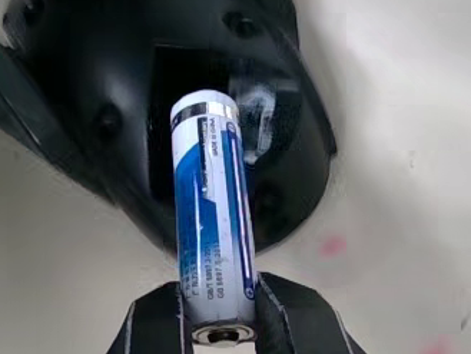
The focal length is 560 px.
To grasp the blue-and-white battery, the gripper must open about 1.3 centimeters.
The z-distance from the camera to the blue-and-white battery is 9.7 centimeters.
